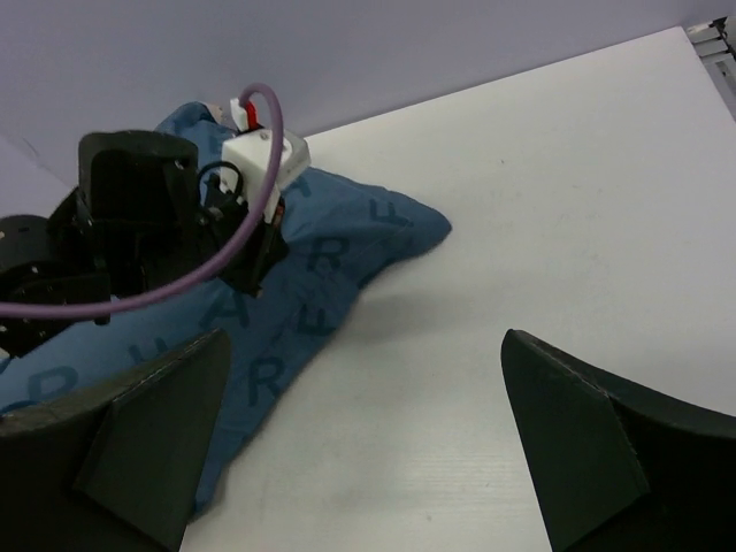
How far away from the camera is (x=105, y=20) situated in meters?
0.652

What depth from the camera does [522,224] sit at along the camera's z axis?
1.807 feet

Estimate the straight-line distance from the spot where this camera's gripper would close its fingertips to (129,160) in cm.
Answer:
21.0

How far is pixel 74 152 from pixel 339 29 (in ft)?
1.958

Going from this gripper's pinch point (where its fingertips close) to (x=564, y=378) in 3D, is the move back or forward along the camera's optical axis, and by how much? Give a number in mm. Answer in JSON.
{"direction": "back", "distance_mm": 51}

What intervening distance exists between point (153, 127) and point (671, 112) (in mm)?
812

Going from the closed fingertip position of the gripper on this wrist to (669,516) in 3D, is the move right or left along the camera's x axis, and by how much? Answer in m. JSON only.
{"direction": "right", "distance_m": 0.047}

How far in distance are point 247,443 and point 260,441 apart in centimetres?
1.9

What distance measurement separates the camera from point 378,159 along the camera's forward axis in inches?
27.99

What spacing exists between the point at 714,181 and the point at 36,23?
0.922m

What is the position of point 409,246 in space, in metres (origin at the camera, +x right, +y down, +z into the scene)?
(0.057, -0.035, 0.580)

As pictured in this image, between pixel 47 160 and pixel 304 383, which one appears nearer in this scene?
pixel 304 383

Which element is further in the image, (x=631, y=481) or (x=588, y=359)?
(x=588, y=359)

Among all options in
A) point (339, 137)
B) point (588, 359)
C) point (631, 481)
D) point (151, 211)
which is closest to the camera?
point (631, 481)

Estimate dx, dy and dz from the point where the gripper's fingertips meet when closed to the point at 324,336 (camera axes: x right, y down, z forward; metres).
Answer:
(-0.048, 0.059, 0.421)

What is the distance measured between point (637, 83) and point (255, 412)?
0.650 m

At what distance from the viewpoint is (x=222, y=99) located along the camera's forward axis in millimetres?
765

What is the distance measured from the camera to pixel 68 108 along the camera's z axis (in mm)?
793

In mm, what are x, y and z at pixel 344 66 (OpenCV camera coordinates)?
(-33, -325, 702)

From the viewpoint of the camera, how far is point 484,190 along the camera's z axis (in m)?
0.599

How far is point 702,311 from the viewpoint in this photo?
426mm

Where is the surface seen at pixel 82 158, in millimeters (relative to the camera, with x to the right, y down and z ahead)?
(-173, -71, 274)

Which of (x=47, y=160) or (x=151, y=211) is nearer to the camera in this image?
(x=151, y=211)

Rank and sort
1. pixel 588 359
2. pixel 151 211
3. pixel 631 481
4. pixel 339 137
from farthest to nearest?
1. pixel 339 137
2. pixel 588 359
3. pixel 151 211
4. pixel 631 481

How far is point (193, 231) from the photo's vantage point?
32.6 cm

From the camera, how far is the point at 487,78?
70.8 cm

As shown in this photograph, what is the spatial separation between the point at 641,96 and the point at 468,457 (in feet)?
1.657
